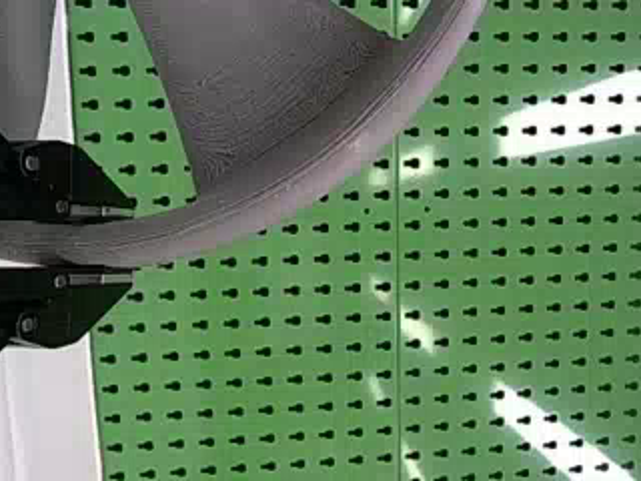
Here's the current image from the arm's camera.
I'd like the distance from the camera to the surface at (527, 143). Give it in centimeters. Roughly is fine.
72 cm
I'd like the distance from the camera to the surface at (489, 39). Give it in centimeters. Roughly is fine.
70 cm
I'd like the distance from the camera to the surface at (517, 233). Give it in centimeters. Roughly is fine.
73 cm
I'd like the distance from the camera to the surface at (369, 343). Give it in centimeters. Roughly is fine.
72 cm
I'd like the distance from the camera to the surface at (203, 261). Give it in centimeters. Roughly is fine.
68 cm
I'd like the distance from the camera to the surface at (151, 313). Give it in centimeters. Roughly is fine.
68 cm
